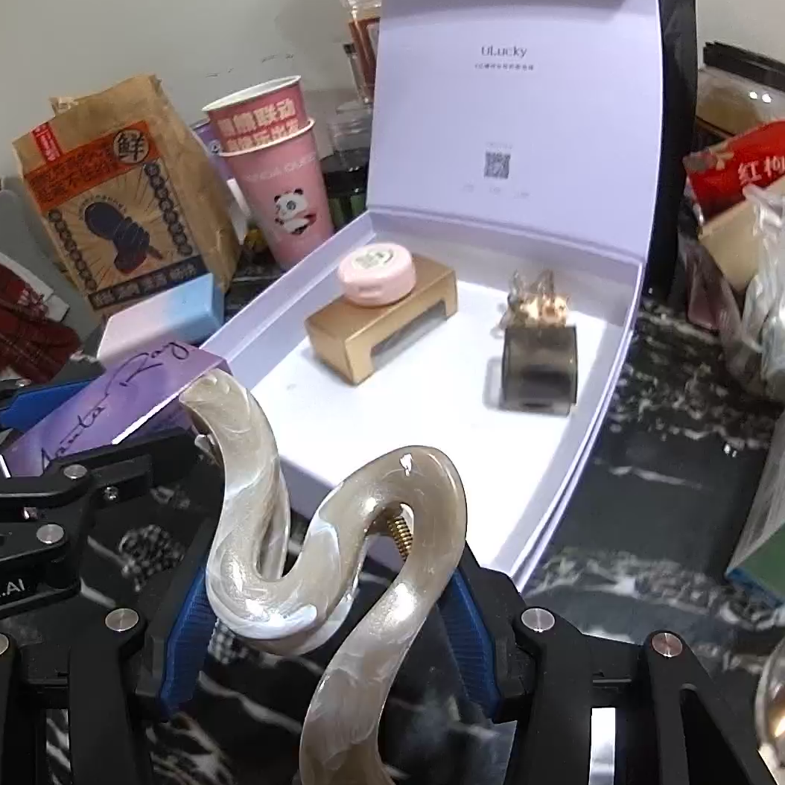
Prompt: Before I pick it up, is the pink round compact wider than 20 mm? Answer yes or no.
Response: Yes

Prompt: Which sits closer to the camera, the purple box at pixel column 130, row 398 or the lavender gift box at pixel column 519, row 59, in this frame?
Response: The purple box

